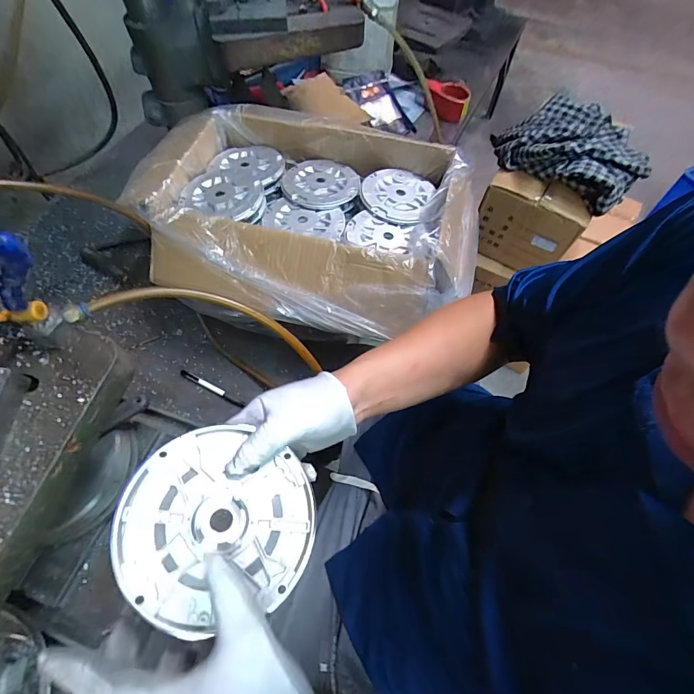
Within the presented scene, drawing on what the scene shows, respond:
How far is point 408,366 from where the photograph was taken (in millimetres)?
371

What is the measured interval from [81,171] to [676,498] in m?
1.206

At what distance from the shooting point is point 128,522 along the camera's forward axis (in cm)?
26.6

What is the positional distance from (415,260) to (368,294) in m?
0.080

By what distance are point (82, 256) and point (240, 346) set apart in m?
0.404

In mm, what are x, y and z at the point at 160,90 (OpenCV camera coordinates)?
(-378, -516, 770)

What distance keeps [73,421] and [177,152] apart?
582mm

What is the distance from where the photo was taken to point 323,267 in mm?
554

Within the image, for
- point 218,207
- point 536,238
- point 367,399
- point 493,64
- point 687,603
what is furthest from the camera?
point 493,64

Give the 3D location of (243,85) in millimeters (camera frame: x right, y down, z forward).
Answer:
(-241, -609, 888)

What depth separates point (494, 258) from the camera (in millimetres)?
1074

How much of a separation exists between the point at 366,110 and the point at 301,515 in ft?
3.152

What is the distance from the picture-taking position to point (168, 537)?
10.64 inches

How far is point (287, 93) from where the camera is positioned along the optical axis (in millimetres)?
920

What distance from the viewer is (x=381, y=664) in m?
0.419

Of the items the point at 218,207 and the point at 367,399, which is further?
the point at 218,207

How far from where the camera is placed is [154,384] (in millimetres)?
675

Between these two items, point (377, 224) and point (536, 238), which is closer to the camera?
point (377, 224)

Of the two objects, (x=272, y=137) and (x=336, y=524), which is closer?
(x=336, y=524)

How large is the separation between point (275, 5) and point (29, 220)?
0.699 metres

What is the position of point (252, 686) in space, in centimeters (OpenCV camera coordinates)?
(-5.2, 18.5, 20.5)

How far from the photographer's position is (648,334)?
0.226 meters

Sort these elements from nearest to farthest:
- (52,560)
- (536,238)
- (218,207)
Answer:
(52,560)
(218,207)
(536,238)
